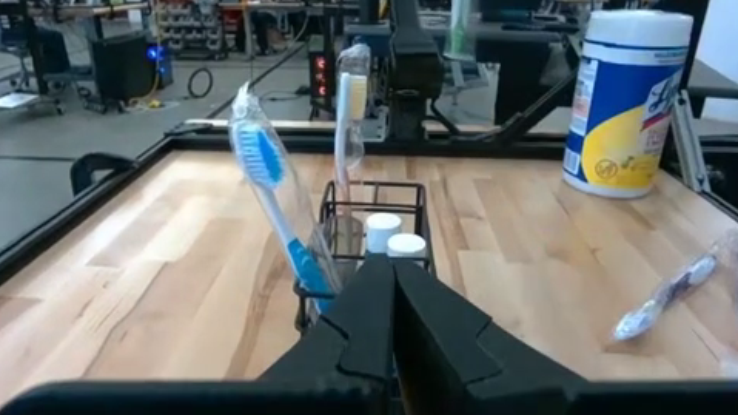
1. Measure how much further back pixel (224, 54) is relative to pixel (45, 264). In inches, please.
151.4 inches.
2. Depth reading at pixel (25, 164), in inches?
95.6 inches.
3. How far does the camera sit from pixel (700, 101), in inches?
33.6 inches.
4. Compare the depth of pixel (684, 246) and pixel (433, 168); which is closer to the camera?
Pixel (684, 246).
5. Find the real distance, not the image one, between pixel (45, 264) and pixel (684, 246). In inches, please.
23.4 inches.
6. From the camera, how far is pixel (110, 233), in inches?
18.9 inches.
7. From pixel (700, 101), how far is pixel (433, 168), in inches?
21.0 inches.
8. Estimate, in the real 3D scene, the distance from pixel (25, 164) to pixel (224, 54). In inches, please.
86.9 inches.
